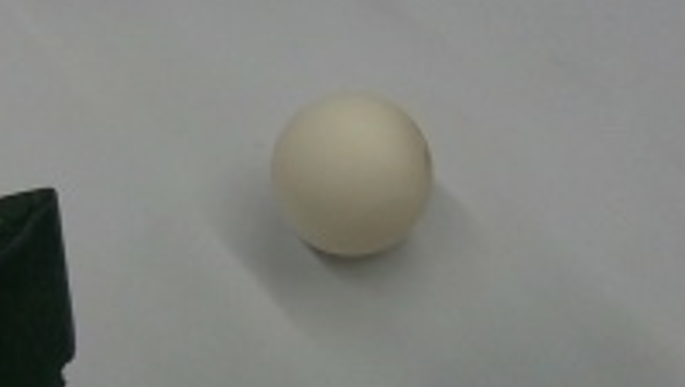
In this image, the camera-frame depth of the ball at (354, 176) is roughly 17cm.
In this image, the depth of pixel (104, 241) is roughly 19cm.
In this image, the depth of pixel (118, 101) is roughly 22cm.
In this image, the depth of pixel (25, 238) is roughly 8cm.
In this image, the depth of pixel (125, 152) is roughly 21cm.
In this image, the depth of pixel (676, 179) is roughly 22cm.
